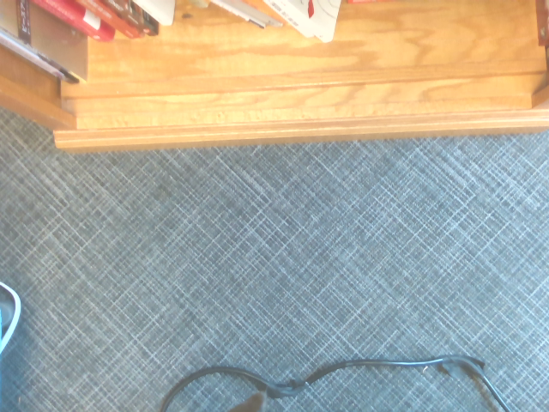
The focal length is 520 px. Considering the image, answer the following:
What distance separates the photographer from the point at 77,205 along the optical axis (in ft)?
3.159

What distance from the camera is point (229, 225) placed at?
0.950 metres

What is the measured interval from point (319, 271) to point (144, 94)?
0.431 meters

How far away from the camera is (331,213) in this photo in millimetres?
943

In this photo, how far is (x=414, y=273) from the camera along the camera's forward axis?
3.052 ft

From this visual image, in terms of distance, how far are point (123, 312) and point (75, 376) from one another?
0.143 metres

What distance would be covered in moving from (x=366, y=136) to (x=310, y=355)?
0.401 metres

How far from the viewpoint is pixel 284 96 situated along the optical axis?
864 millimetres

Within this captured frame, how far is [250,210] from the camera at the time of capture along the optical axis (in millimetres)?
950

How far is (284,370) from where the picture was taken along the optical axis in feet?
3.054

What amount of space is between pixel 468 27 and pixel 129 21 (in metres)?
0.535

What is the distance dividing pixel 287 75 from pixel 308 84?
0.037 meters

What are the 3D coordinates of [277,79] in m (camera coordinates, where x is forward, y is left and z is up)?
(0.860, -0.002, 0.202)

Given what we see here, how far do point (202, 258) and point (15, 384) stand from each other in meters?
0.408

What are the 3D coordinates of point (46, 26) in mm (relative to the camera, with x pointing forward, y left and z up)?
(747, 326, 249)

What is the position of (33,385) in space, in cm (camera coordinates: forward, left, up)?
(95.1, 43.9, -33.5)

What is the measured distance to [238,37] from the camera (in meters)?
0.863

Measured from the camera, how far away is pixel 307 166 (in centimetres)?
94.9
